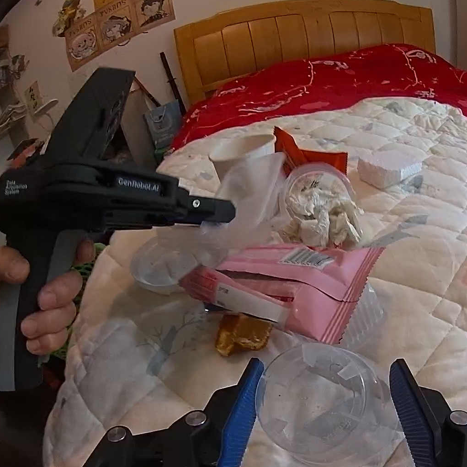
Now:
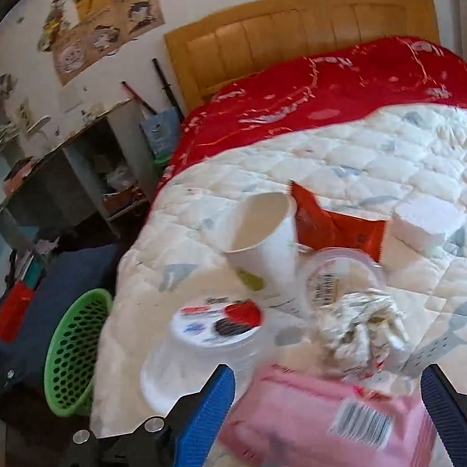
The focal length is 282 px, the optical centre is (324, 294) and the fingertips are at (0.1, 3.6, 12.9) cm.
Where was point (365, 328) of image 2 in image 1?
[328, 214]
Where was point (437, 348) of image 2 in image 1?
[386, 239]
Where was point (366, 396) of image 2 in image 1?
[317, 250]
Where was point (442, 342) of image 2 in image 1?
[390, 236]
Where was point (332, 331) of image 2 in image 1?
[302, 206]
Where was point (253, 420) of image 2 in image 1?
[219, 267]
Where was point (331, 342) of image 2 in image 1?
[299, 216]
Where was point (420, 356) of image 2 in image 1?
[370, 245]
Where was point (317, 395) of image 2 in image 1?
[276, 246]
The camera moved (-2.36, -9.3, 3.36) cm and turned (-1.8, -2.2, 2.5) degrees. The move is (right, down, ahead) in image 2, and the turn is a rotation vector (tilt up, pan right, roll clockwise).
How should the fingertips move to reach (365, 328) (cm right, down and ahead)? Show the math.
Same point in image 1: (328, 214)
Lens distortion: small
Without the rotation = (328, 214) rotated by (1.8, 2.2, -2.5) degrees = (335, 204)
Disparity in y = 204 − 328 = -124 px
Pixels from centre = 204 − 294 = -90 px
Depth = (focal length × move down − pixels from centre × move ahead) / disparity = (282 × (-9.3) − (-90) × 3.36) / (-124) = (-2622.6 − (-302.4)) / (-124) = -2320.2 / (-124) = 18.7 cm
Right of the camera = (x − centre x) × depth / focal length = (365 − 324) × 18.7 / 282 = 2.7 cm
Down from the camera = (y − centre y) × depth / focal length = (328 − 294) × 18.7 / 282 = 2.3 cm
From the fingertips = (right, down, depth) − fingertips = (2.7, 2.3, 18.7) − (0.1, 3.6, 12.9) = (2.6, -1.3, 5.8) cm
Would the fingertips close on that exact spot? no
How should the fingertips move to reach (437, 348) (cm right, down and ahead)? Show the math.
Same point in image 1: (386, 239)
Lens distortion: small
Without the rotation = (386, 239) rotated by (1.8, 2.2, -2.5) degrees = (395, 226)
Disparity in y = 226 − 348 = -122 px
Pixels from centre = 226 − 294 = -68 px
Depth = (focal length × move down − pixels from centre × move ahead) / disparity = (282 × (-9.3) − (-68) × 3.36) / (-122) = (-2622.6 − (-228.48)) / (-122) = -2394.12 / (-122) = 19.6 cm
Right of the camera ≈ 8.4 cm
Down from the camera ≈ 4.0 cm
From the fingertips = (right, down, depth) − fingertips = (8.4, 4.0, 19.6) − (0.1, 3.6, 12.9) = (8.3, 0.4, 6.7) cm
Would the fingertips close on that exact spot? no
